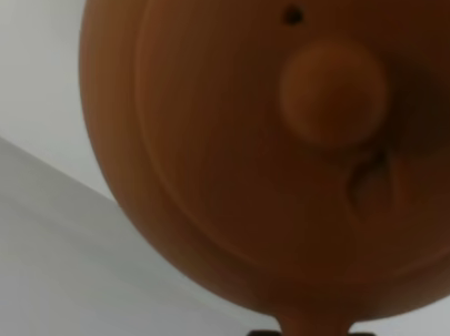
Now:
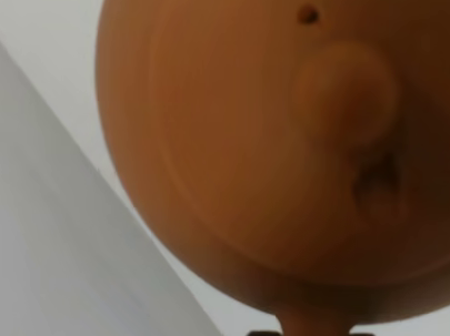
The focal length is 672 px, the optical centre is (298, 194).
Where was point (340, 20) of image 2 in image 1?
moved
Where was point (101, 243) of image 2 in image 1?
out of view
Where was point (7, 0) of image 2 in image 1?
out of view
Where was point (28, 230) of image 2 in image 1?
out of view
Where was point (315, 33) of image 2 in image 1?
moved
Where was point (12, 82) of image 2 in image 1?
out of view
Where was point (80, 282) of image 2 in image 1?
out of view
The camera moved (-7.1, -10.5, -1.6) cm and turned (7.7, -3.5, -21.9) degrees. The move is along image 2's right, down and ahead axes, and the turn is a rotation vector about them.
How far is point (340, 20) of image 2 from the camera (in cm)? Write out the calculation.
Same point in image 1: it moved, so can't triangulate
Depth ≈ 8.8 cm
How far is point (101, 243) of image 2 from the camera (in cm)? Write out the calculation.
Same point in image 1: out of view, so can't triangulate
Depth ≈ 41.0 cm
